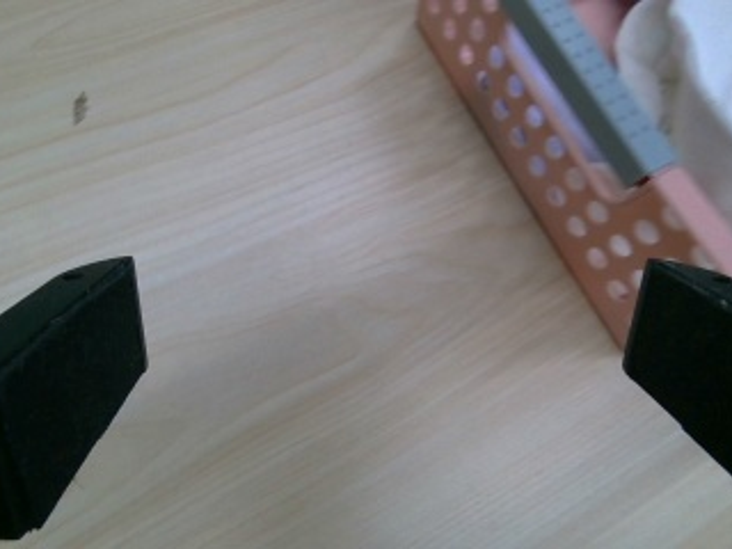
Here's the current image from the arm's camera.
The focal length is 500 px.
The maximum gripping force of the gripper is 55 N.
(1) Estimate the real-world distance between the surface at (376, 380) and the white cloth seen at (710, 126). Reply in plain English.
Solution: distance from the surface at (376, 380) to the white cloth seen at (710, 126) is roughly 18.6 centimetres
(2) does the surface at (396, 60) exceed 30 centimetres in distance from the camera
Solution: no
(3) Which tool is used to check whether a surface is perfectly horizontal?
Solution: A spirit level
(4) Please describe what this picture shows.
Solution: The picture shows a light wooden surface seen between two black gripper fingers, with a perforated pinkish-orange basket holding white material at the upper right.
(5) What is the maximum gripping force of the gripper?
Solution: 55 N
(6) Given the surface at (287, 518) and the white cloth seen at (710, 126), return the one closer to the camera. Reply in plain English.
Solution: In the comparison between the surface at (287, 518) and the white cloth seen at (710, 126), the closer to the camera is the surface at (287, 518).
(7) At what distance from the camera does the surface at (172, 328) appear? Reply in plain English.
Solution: The range from the camera to the surface at (172, 328) is 19.5 centimetres.
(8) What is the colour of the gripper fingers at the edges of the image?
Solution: The gripper fingers are black.
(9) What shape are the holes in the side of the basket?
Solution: The holes are round.
